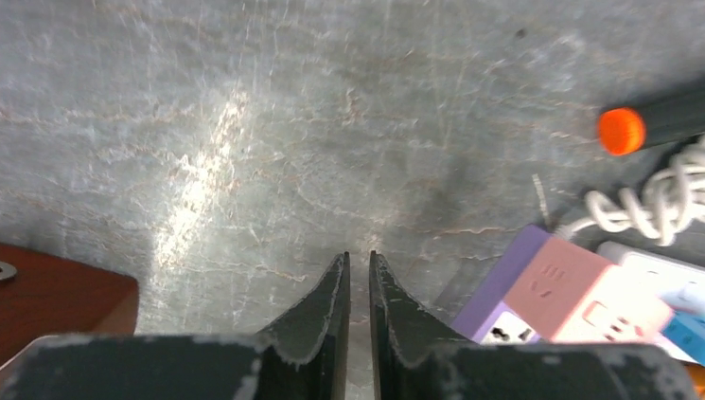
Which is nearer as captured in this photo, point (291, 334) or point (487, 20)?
point (291, 334)

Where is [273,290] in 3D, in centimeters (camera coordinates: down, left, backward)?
(6.4, 5.5, -28.9)

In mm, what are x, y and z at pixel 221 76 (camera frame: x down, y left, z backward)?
(-75, 79, -253)

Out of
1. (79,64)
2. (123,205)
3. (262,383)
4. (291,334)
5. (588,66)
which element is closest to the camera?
(262,383)

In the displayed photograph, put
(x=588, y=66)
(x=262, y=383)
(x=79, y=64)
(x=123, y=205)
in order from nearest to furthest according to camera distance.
1. (x=262, y=383)
2. (x=79, y=64)
3. (x=123, y=205)
4. (x=588, y=66)

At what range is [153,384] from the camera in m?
0.032

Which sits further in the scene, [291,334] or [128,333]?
[128,333]

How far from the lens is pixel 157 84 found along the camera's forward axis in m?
0.248

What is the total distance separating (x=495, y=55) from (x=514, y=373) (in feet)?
0.918

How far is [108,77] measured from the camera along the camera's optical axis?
0.799ft

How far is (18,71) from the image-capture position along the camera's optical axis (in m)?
0.236

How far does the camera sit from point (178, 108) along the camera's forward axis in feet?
0.830

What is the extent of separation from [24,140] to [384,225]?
226 millimetres

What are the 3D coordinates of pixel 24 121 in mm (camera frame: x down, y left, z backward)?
(-45, 190, -242)

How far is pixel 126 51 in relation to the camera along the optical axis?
242 mm

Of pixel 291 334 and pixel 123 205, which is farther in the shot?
pixel 123 205

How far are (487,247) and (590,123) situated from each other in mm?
119

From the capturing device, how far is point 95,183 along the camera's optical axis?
10.07 inches

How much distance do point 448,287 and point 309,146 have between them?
0.489 ft

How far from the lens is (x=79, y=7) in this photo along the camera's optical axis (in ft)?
0.766

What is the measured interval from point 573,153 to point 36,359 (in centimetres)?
33.1

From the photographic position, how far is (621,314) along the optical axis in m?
0.228

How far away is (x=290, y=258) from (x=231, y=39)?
144 mm
